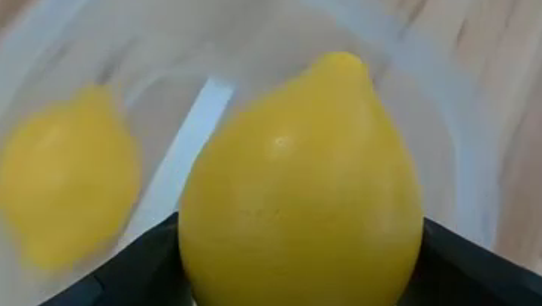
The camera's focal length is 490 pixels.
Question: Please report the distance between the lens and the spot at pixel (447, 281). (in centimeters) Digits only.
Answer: 8.0

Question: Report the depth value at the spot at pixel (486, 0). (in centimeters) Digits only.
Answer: 28.4

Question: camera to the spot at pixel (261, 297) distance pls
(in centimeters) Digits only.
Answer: 7.6

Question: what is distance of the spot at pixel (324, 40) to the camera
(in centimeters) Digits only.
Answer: 23.7

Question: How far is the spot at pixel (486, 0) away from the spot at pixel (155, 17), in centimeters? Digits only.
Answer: 19.1

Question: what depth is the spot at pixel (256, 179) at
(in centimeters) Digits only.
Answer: 7.5

